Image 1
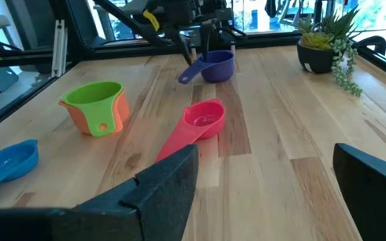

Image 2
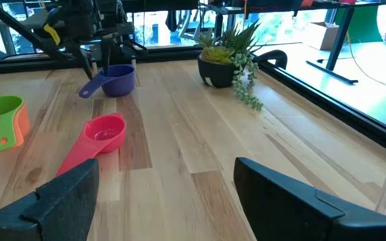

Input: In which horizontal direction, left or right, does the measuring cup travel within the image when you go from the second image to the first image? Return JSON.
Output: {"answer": "right"}
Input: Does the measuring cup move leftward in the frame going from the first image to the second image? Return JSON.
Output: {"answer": "yes"}
